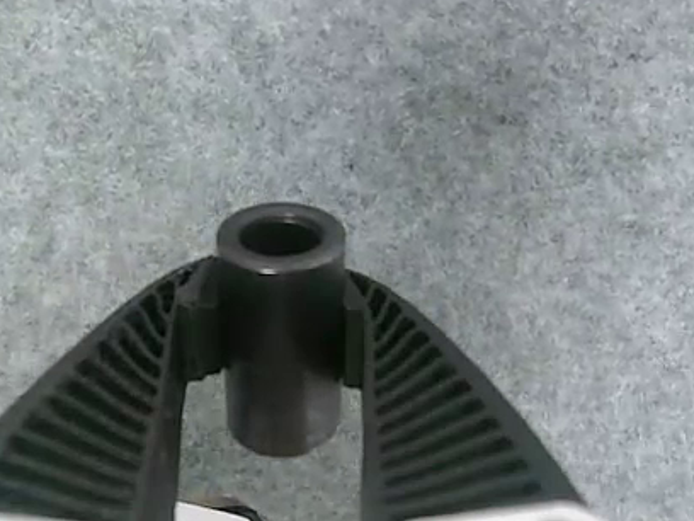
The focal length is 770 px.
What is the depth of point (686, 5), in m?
0.290
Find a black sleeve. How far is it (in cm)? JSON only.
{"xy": [279, 322], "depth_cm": 11.8}
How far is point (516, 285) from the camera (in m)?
0.269
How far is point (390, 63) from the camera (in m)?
0.270
